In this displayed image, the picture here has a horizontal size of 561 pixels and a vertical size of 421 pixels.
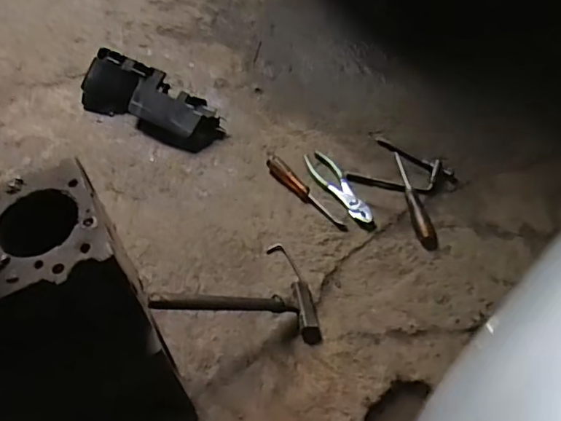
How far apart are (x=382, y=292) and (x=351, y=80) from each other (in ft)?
1.840

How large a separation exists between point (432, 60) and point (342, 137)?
0.309 m

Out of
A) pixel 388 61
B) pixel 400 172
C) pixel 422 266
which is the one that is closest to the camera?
pixel 422 266

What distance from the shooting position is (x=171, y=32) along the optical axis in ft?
4.596

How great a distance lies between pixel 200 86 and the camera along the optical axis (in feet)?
4.121

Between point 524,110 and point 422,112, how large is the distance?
19.9cm

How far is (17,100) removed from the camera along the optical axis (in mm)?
1252

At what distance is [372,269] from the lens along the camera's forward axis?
0.923 m

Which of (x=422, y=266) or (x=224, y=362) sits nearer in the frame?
(x=224, y=362)

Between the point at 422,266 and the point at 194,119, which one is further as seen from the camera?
the point at 194,119

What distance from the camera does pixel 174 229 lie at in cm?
97.9

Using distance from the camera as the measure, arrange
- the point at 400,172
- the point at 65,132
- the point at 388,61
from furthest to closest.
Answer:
the point at 388,61 > the point at 65,132 > the point at 400,172

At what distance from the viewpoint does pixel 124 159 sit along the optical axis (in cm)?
111.6

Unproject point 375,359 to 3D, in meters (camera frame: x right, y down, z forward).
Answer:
(0.142, 0.222, 0.819)

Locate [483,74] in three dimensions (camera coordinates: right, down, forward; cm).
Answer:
(43.1, -28.9, 116.5)

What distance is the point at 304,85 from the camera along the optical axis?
1.245 meters

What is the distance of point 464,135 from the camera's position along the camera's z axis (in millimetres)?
1112

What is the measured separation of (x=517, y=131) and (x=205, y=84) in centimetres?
67.9

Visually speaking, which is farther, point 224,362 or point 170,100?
point 170,100

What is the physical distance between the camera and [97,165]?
43.36 inches

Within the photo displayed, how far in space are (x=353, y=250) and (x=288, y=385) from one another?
26.3cm

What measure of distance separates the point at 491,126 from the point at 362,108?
26.7 cm

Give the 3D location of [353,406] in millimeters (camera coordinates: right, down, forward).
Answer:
(104, 279, 781)
